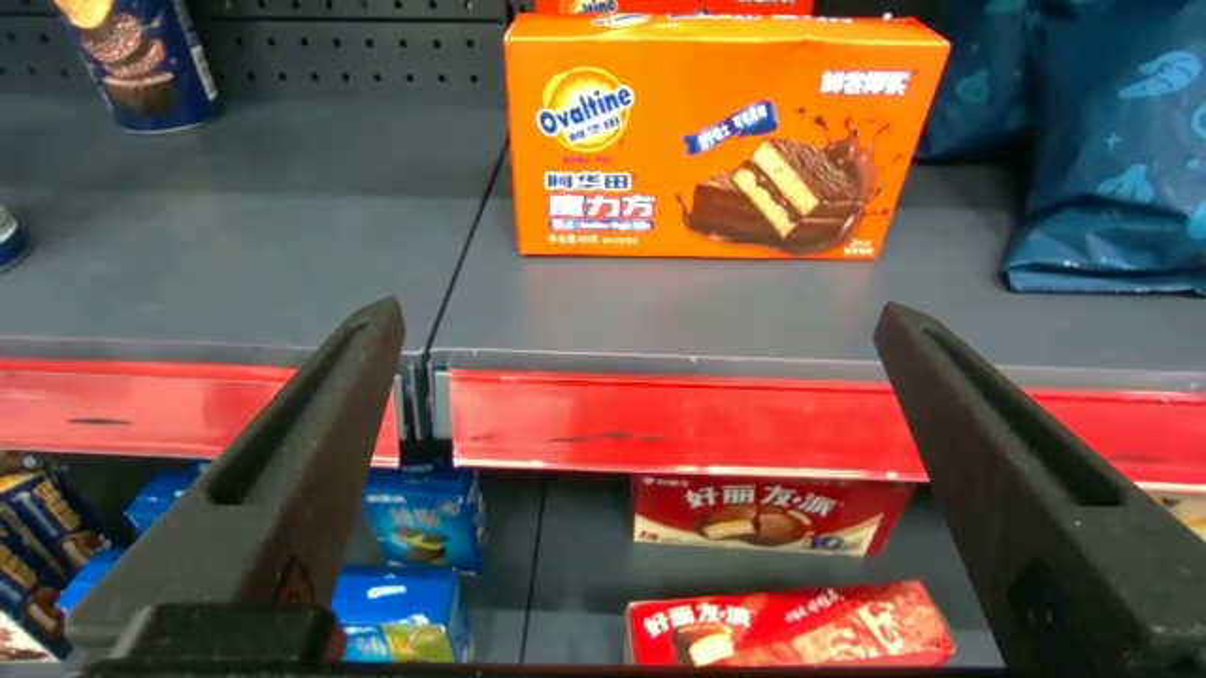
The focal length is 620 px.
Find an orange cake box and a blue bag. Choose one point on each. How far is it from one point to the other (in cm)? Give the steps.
Orange cake box: pixel (718, 130), depth ~ 26.5 cm
Blue bag: pixel (1112, 232), depth ~ 27.1 cm
Gap in the image plane ~ 18.0 cm
Depth gap = 27.1 - 26.5 = 0.6 cm
Distance = sqrt(gap in the image plane**2 + depth gap**2) = sqrt(18.0**2 + 0.6**2) = 18.0 cm
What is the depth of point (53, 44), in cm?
45.1
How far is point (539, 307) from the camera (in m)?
0.275
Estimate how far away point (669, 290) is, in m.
0.286
